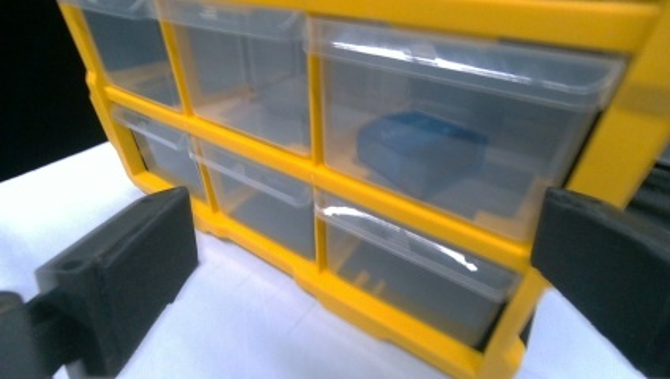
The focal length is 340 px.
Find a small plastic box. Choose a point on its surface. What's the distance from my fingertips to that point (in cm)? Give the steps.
Where the fingertips would meet: at (361, 209), depth: about 11.2 cm
Small plastic box: at (457, 278), depth: about 17.2 cm
Ahead = object depth - fingertip depth = 17.2 - 11.2 = 6.0 cm
Right of the fingertips: about 5.3 cm
Down from the fingertips: about 3.8 cm
Total distance = sqrt(ahead^2 + right^2 + down^2) = sqrt(6.0^2 + 5.3^2 + 3.8^2) = 8.9 cm
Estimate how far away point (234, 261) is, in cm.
30.1
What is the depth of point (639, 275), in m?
0.07
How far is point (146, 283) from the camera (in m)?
0.07
